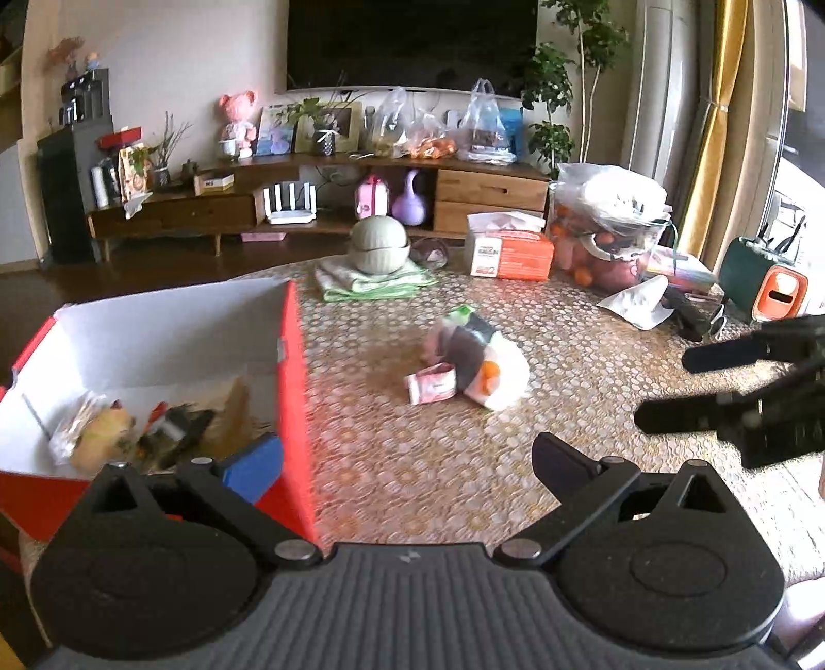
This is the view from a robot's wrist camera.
Where in the image do you see the TV cabinet, and how far from the camera (in inches)? <335, 222>, 68 inches
Can the camera see the cloth right now? yes
Locate the orange tissue box with one point. <510, 253>
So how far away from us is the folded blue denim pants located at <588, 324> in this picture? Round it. no folded blue denim pants in this image
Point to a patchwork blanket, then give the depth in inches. patchwork blanket not found
